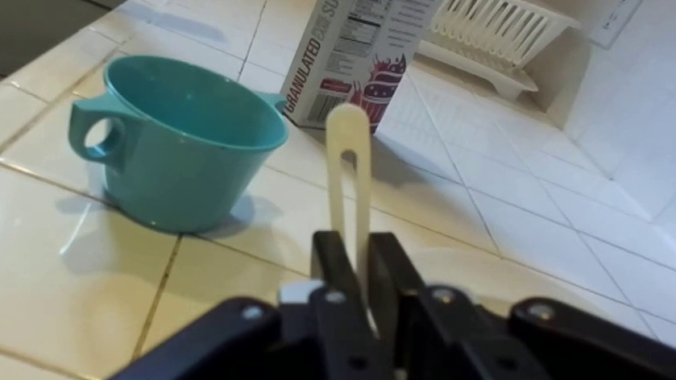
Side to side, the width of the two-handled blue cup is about 82 mm.
